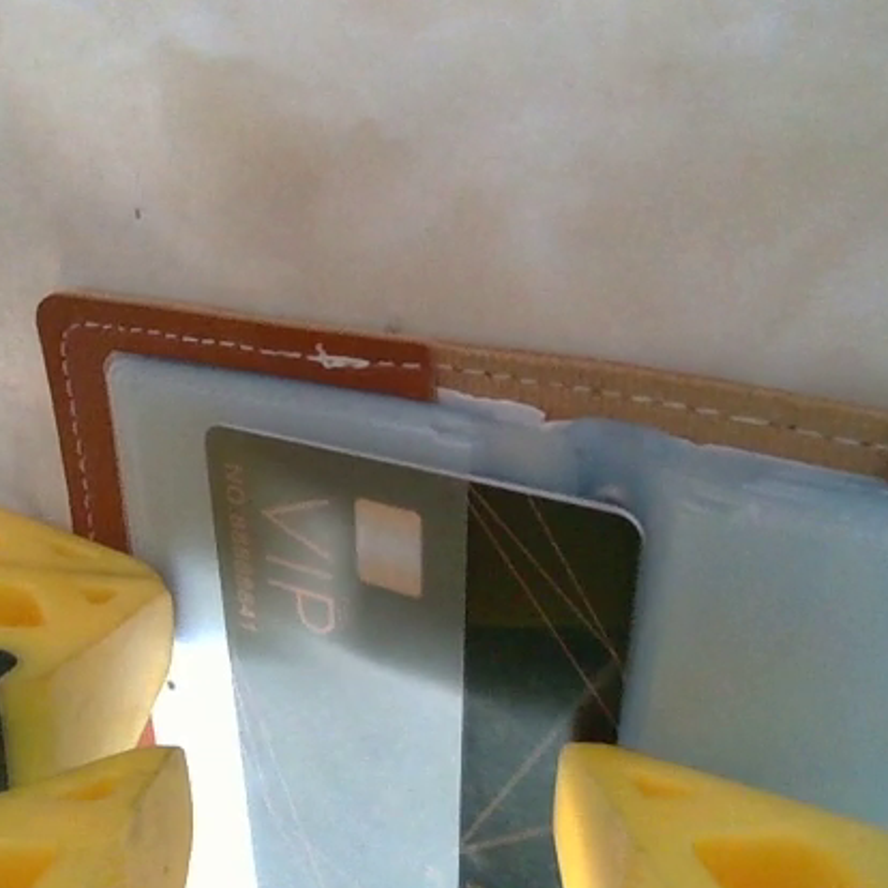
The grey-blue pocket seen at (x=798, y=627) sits 5 centimeters from the gripper's fingertips.
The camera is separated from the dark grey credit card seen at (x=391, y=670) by 10 centimeters.
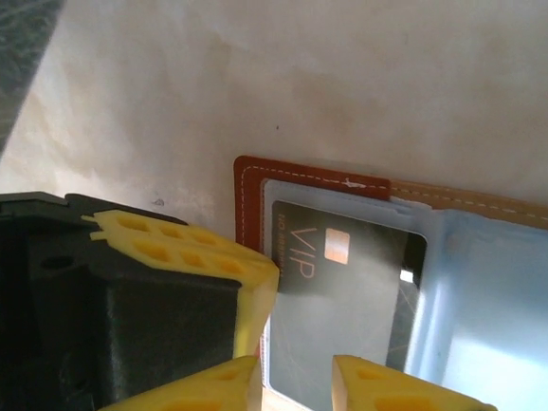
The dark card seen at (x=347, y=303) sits 4 centimeters from the gripper's fingertips.
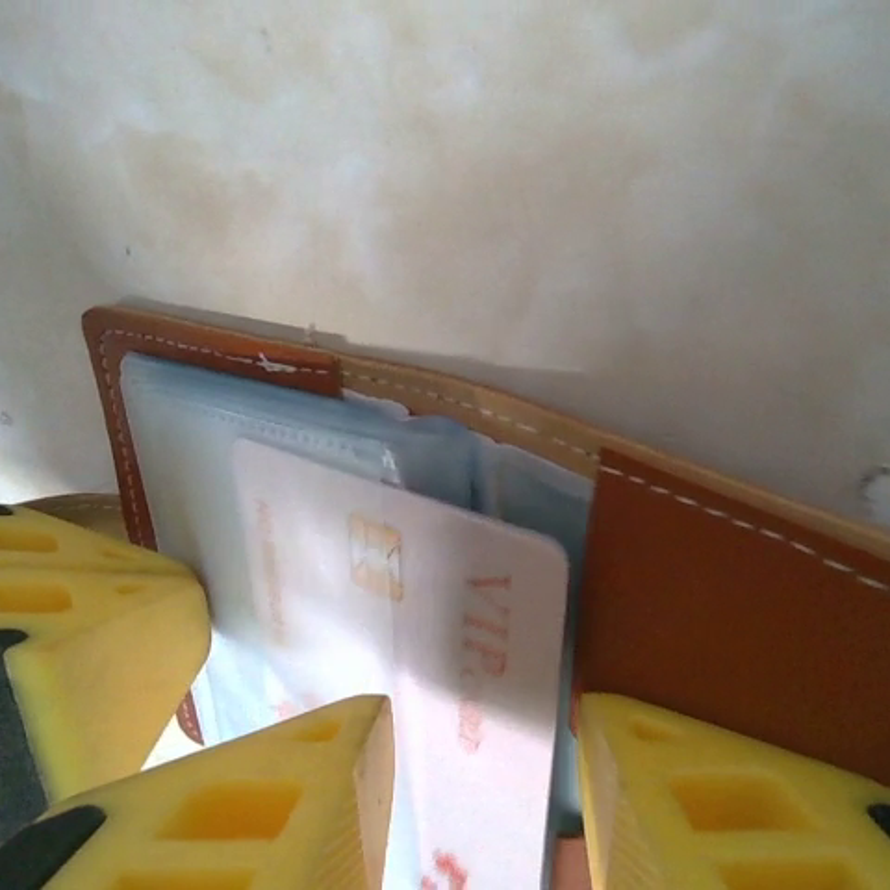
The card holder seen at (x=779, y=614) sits 4 centimeters from the gripper's fingertips.
